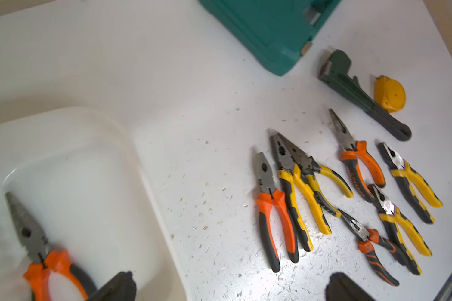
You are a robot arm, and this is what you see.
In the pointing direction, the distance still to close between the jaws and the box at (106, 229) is 12.3 centimeters.
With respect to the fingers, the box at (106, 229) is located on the left.
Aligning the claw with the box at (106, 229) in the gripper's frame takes 15.0 centimeters to the left and 8.4 centimeters down.
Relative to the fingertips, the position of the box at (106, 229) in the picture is higher.
